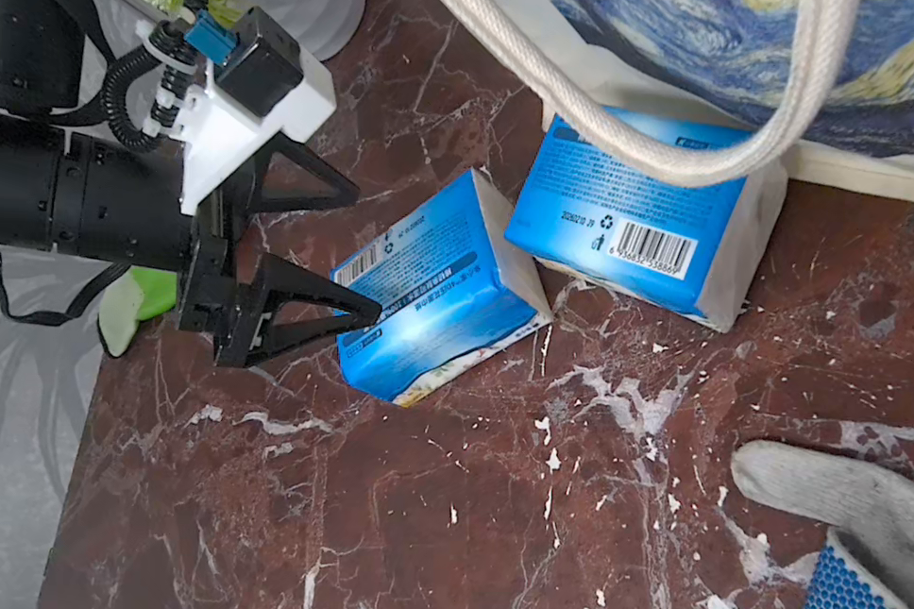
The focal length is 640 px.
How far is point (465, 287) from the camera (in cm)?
38.9
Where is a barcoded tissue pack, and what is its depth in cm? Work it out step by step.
Pixel: (454, 283)
Edge pixels: (389, 229), (472, 366)
Size in pixels = sqrt((472 - 389)**2 + (366 - 229)**2) = 160 px
Real size ~ 10.2 cm
Depth = focal length * real size / size in pixels = 640 * 10.2 / 160 = 40.8 cm
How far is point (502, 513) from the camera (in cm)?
41.9
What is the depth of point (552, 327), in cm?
43.5
